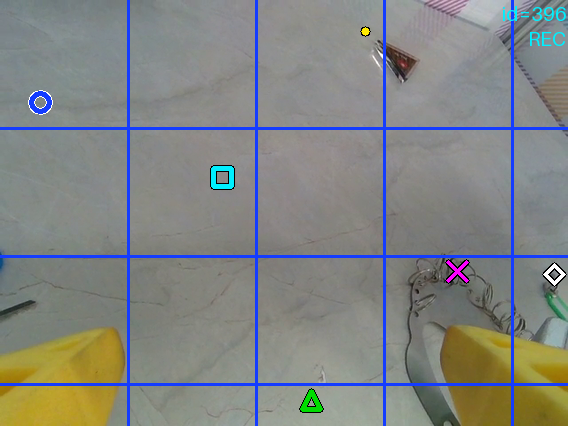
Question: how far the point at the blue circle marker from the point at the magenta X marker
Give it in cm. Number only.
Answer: 35

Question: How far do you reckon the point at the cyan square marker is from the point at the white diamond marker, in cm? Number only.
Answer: 37

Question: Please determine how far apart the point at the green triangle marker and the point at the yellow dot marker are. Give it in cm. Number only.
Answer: 45

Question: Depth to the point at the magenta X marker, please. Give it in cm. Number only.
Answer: 31

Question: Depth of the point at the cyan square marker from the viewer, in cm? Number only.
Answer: 25

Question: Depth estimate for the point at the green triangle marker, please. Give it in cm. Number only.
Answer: 20

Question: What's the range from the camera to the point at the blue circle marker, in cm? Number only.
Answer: 22

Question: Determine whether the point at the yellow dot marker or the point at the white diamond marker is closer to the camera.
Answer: point at the white diamond marker

